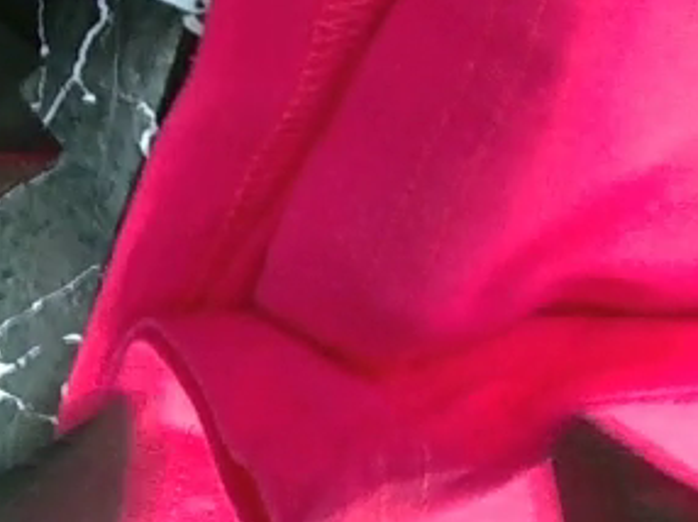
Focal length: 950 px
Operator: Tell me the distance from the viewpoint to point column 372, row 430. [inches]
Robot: It's about 5.2 inches away.
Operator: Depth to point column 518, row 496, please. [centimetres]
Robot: Roughly 18.5 centimetres from the viewpoint.
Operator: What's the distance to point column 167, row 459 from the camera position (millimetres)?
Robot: Somewhere near 156 millimetres.
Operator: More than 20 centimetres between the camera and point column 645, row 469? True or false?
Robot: False
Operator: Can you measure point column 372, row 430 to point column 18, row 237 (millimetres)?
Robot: Straight line: 59 millimetres.
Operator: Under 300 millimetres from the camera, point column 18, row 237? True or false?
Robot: True
